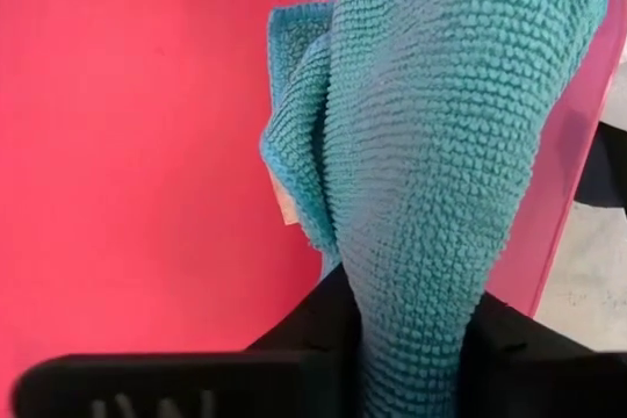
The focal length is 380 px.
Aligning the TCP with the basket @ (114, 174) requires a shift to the left.
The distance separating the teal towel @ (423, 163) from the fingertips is 0.051 m.
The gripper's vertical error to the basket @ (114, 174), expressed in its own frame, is 0.024 m up.
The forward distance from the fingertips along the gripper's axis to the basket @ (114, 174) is 0.026 m.
